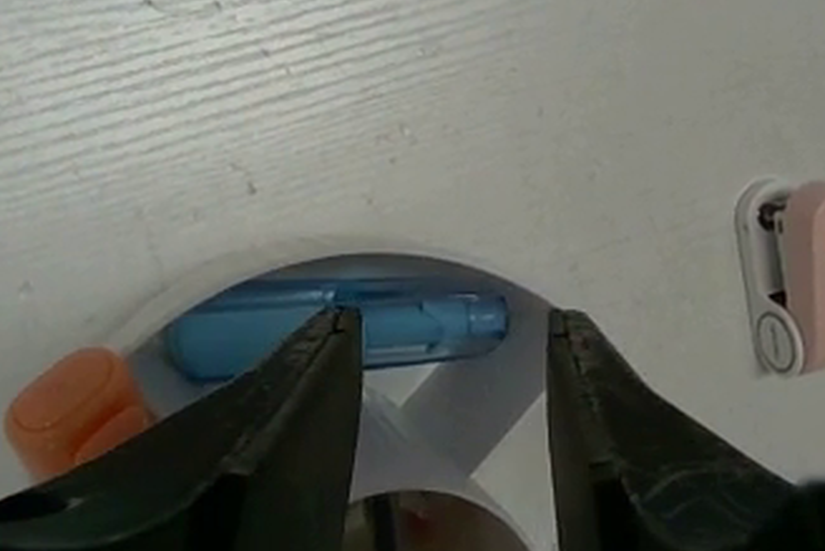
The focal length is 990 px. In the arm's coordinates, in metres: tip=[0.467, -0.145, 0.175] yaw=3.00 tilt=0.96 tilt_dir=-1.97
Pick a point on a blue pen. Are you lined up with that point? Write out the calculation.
Blue pen: pixel (418, 323)
Where the gripper would land if lowered vertically: (299, 289)
Error right in the picture ≈ 0.021 m
Error up in the picture ≈ -0.006 m
Picture right, in the arm's axes = (cos(yaw), sin(yaw)) = (cos(3.00), sin(3.00)) = (-0.990, 0.141)
Picture up, in the arm's axes = (-sin(yaw), cos(yaw)) = (-0.141, -0.990)
Move = error right × picture right + error up × picture up = 0.021 × (-0.990, 0.141) + (-0.006) × (-0.141, -0.990) = (-0.020, 0.009) m
Target = tip + move = (0.467, -0.145) + (-0.020, 0.009) = (0.447, -0.136) m
Distance to move = √((-0.020)² + 0.009²) = 0.022 m
Lined up (within 0.02 m)? 0.022 ≥ 0.02, so no
